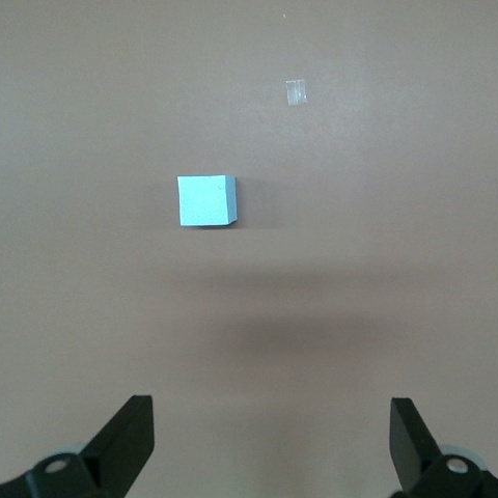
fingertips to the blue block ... 365 millimetres
